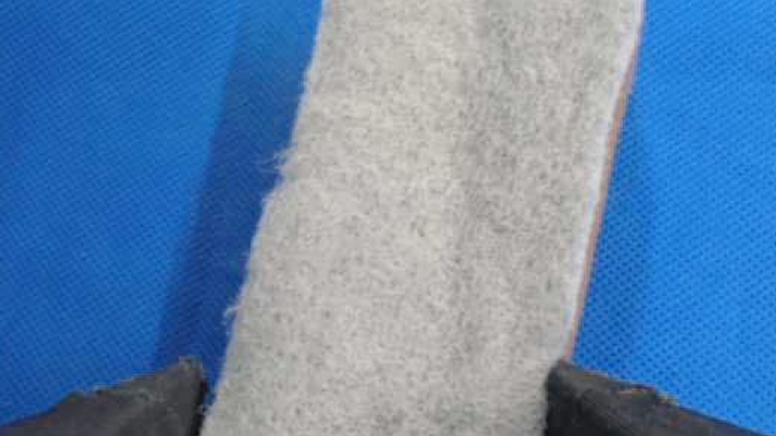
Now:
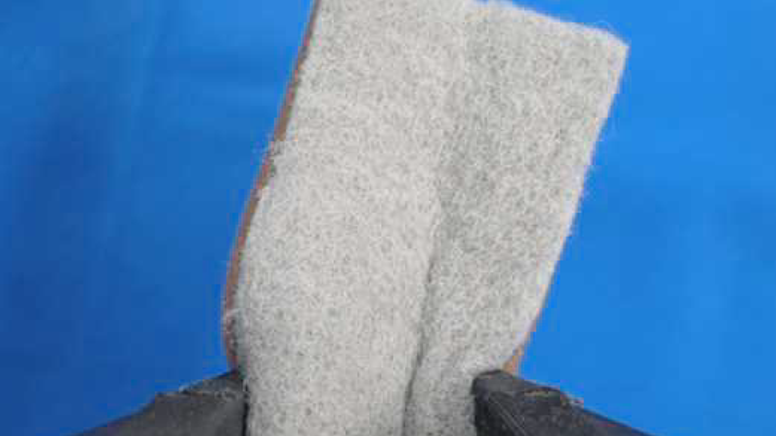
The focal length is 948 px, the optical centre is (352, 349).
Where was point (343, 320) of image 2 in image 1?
moved
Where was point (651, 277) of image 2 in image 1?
out of view
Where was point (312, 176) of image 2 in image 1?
moved
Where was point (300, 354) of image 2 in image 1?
moved
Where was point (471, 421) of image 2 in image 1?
moved
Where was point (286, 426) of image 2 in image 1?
moved
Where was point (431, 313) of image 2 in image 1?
moved
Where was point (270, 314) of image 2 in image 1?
moved
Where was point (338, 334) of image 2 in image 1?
moved
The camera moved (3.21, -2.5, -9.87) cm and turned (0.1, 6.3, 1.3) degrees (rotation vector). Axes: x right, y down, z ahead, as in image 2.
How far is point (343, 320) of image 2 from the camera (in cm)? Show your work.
Same point in image 1: it moved, so can't triangulate
Estimated depth ~ 14.7 cm
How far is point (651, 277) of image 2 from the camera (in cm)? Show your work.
Same point in image 1: out of view, so can't triangulate
Estimated depth ~ 27.7 cm
